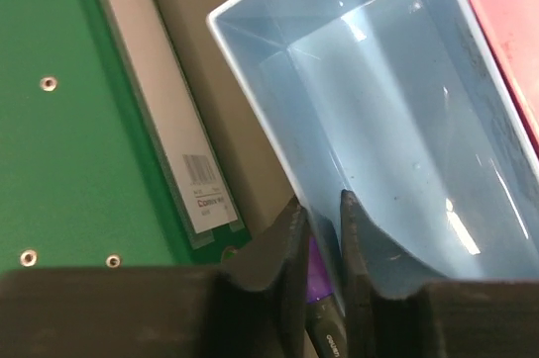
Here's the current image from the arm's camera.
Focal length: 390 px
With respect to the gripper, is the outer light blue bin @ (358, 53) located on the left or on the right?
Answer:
right
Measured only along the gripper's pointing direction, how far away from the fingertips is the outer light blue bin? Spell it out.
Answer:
ninety-five millimetres
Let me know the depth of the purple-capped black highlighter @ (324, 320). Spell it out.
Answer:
two hundred fifteen millimetres
